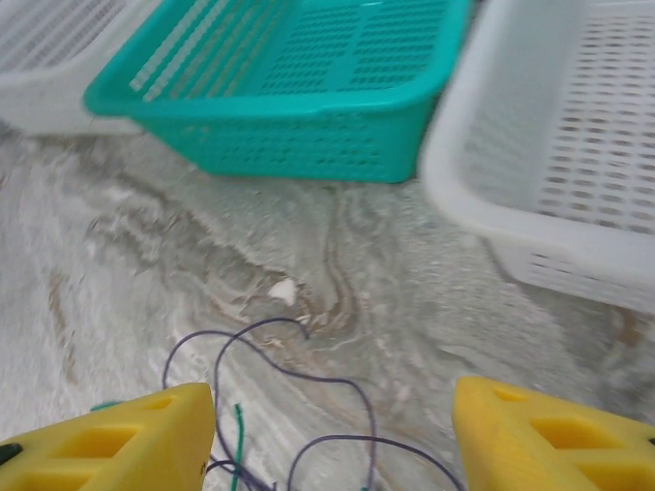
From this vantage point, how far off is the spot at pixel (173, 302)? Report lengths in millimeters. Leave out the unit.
300
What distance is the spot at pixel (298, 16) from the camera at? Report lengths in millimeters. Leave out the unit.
481
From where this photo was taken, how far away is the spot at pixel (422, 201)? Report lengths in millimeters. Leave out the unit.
288
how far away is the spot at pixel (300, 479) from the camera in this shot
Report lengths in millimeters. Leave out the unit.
211
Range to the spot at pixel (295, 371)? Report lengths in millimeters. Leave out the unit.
244
